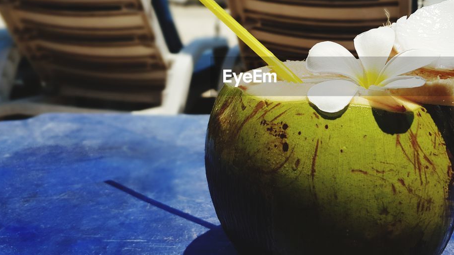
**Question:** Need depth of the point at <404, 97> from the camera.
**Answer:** 36.6 centimeters

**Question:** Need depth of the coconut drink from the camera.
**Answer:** 34.8 centimeters

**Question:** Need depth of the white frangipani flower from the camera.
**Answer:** 37.5 centimeters

